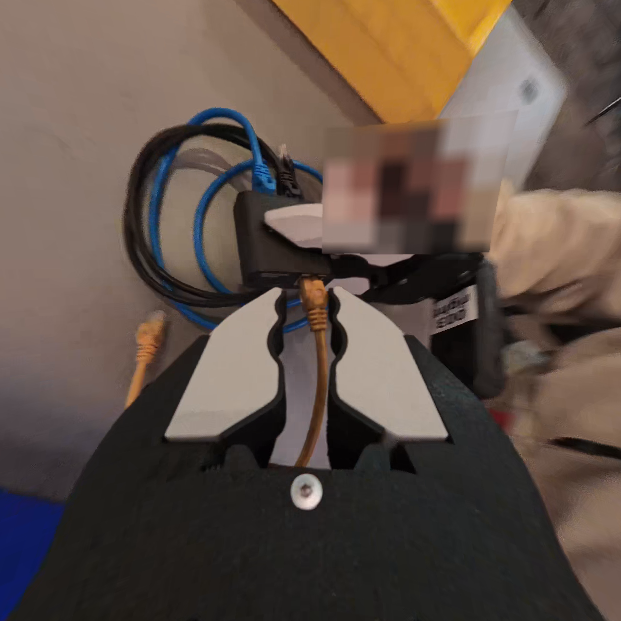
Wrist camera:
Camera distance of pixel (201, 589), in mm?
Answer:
Maybe 38 millimetres.
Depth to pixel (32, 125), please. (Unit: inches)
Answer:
Roughly 7.3 inches.
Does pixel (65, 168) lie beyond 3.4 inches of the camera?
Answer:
yes
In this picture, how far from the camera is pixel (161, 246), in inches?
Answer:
It's 8.3 inches away.
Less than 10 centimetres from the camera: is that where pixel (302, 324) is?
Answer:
no
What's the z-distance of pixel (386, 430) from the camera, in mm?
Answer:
About 63 millimetres.
